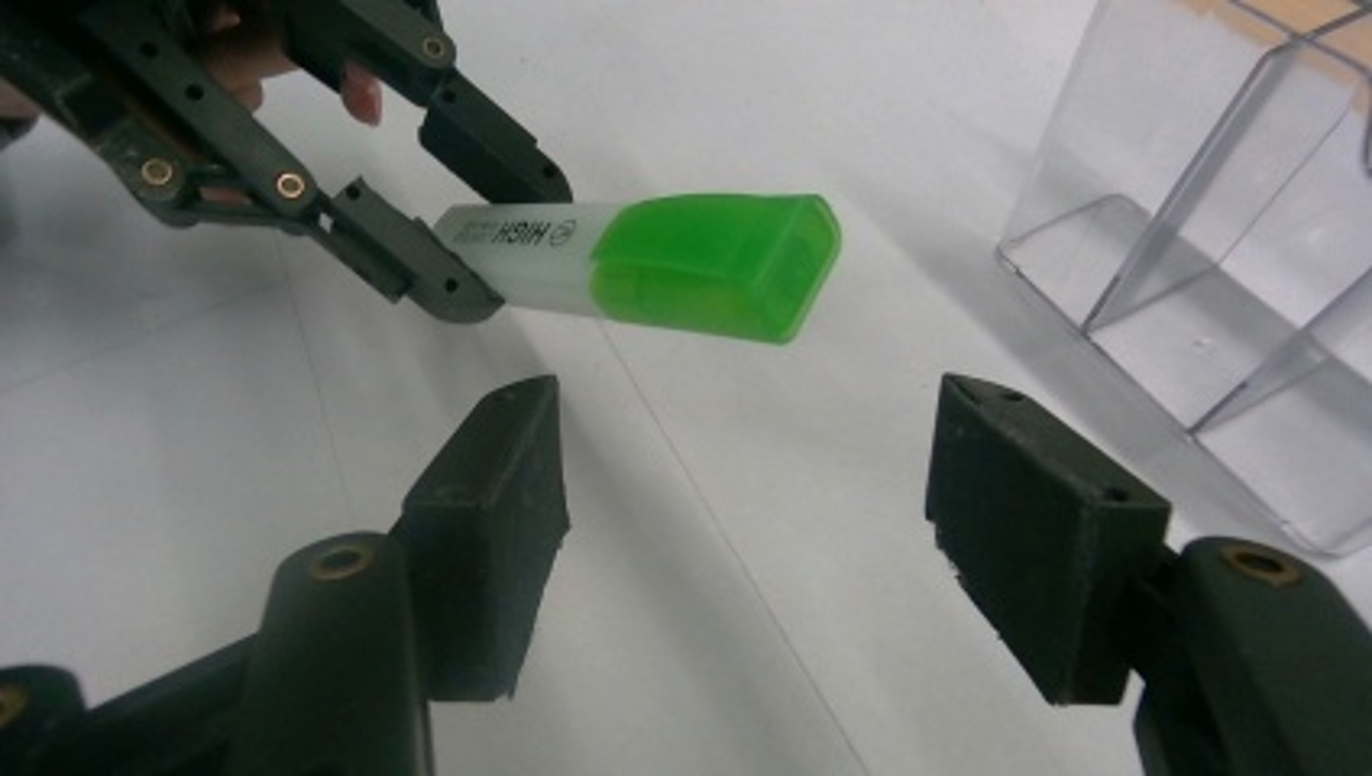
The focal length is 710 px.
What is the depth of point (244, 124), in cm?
13.7
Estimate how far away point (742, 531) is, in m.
0.193
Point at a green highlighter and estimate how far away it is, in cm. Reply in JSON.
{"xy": [697, 263], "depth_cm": 11.3}
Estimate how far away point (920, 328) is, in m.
0.225
